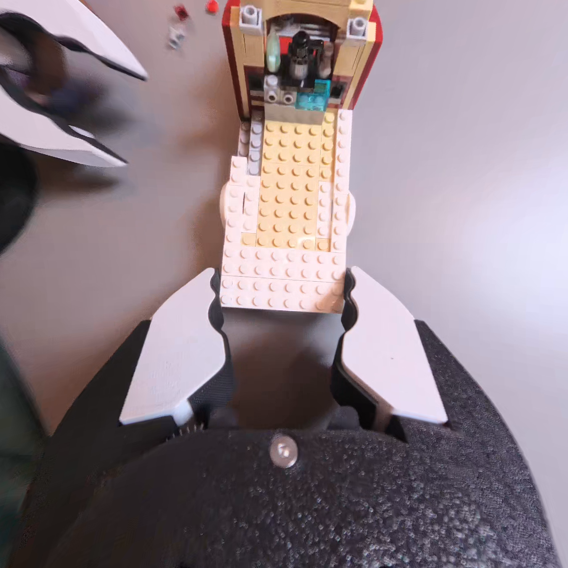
Input: How much farther away does the round red stud seen at <211, 4> sit than point <339, 15> (mm)? Roughly is fine.
Output: The round red stud seen at <211, 4> is farther by 87 millimeters.
Input: Could you estimate how far point <355, 328> is from the camera (mm)? Roughly is fine.
Output: Depth: 86 millimeters.
Input: i need the depth for point <144, 394>
Use mm. Roughly is fine.
Output: About 64 millimeters.
Input: Point <414, 329> nearer to the lens than point <203, 7>? Reply YES or NO.
Output: YES
Input: What depth does the camera see point <40, 503> at (mm)? Roughly is fine.
Output: I'd estimate 45 millimeters.
Input: Taking depth into account, what's the distance between the round red stud seen at <211, 4> and point <355, 328> (mm)? Roughly is fine.
Output: Around 257 millimeters, point to point.
Input: Let me know the depth of point <451, 333>. Use mm. Roughly is fine.
Output: It's 134 millimeters away.
